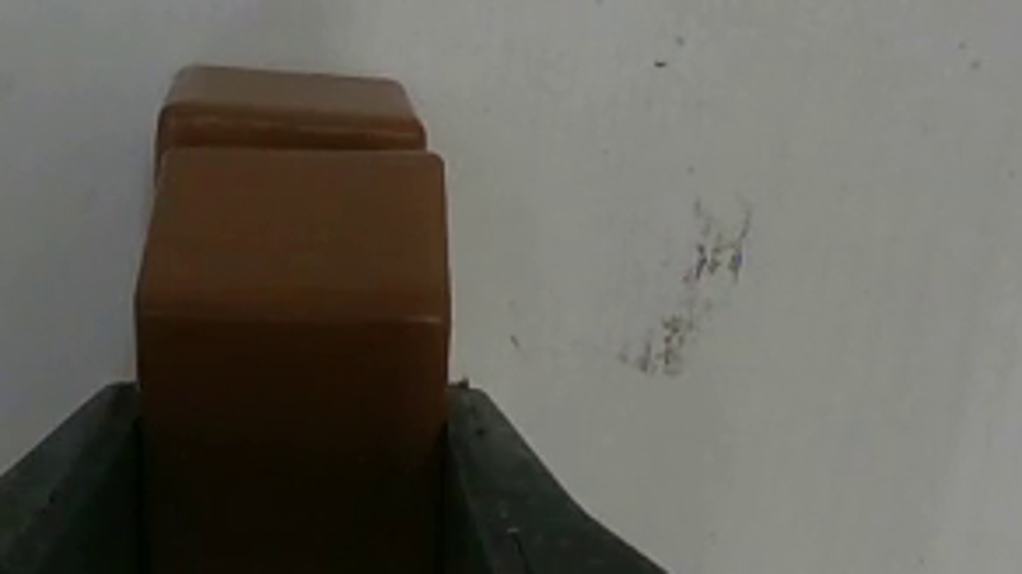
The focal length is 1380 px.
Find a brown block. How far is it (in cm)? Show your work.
Pixel: (295, 267)
Endpoints: (140, 382), (447, 387)
Apparent span = sqrt((447 - 140)^2 + (387 - 382)^2) = 307 px
Actual span: about 2.9 cm
Distance = focal length * actual span / apparent span = 1380 * 2.9 / 307 = 13.0 cm
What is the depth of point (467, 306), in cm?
19.3
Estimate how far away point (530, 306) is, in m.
0.194
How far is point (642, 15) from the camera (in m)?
0.185
